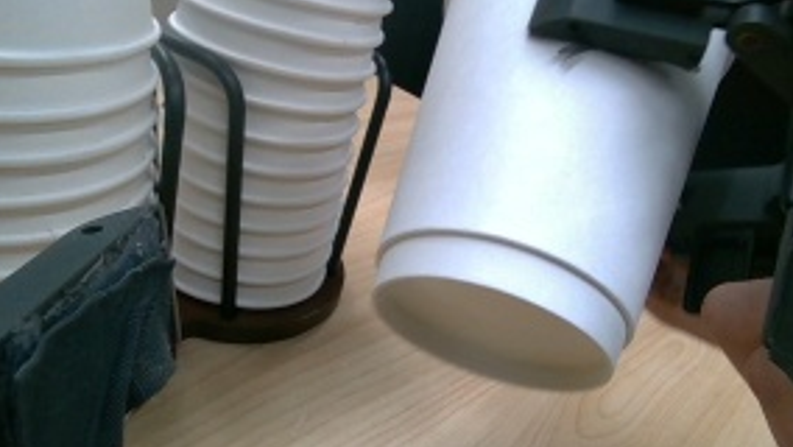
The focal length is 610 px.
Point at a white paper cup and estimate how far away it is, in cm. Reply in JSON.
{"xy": [554, 141], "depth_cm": 13.2}
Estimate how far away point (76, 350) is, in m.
0.07
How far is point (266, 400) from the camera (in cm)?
25.5
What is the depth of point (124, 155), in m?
0.19
